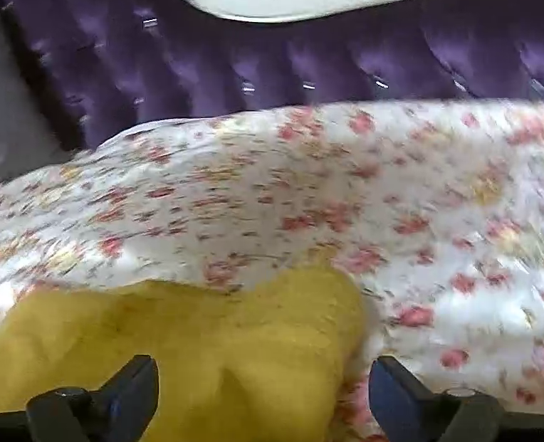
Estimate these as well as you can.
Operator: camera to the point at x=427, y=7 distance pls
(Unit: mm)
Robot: About 525 mm from the camera.
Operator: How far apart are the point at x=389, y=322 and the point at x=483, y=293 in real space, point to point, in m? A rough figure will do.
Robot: They're about 0.06 m apart.
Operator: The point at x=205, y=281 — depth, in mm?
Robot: Around 344 mm.
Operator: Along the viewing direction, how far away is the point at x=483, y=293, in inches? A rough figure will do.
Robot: I'd say 10 in.
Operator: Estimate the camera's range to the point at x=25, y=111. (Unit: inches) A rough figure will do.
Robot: Its depth is about 27 in.
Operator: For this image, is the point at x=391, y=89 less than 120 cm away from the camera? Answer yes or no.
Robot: yes
